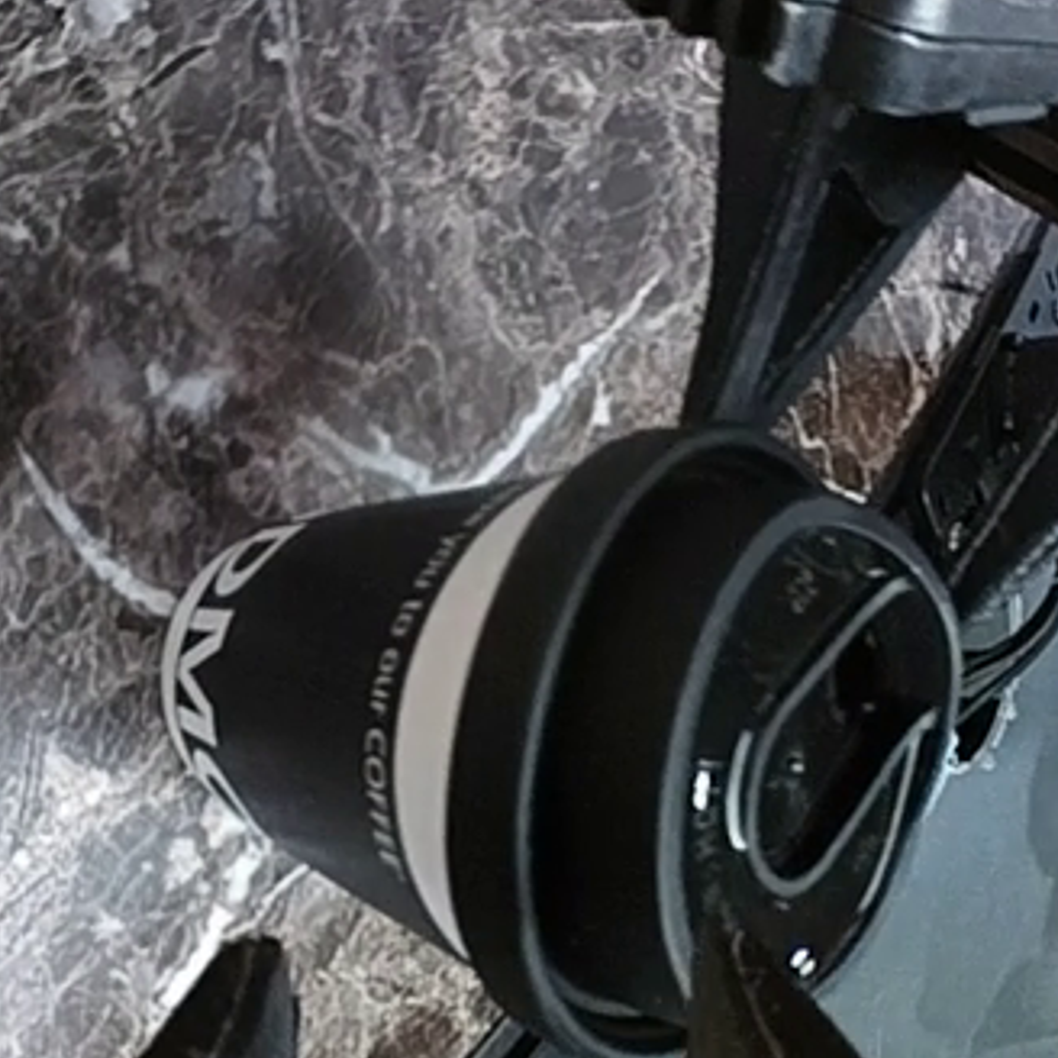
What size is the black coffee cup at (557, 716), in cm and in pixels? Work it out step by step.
Real size ≈ 7.6 cm
Edge pixels: (406, 924), (762, 437)
Apparent size = √((762 − 406)² + (924 − 437)²) = 603 px
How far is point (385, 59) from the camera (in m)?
0.251
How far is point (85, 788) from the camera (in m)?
0.190
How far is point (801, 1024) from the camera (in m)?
0.072
